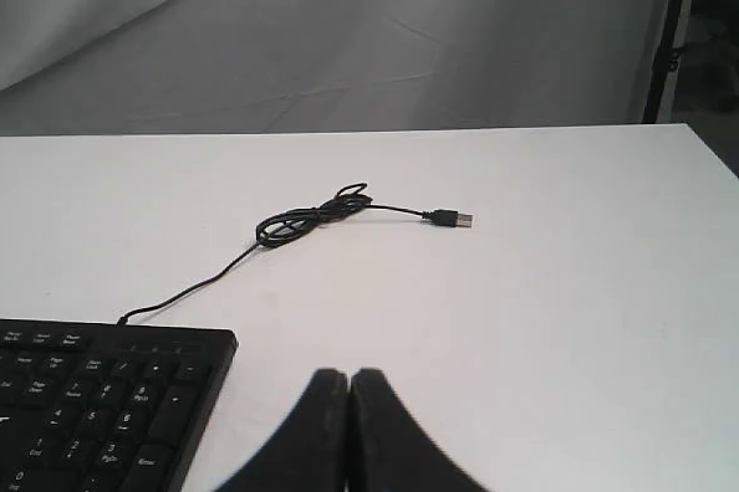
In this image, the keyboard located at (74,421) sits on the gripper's left.
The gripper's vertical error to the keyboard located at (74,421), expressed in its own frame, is 111 millimeters down.
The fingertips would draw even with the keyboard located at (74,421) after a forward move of 175 millimeters.
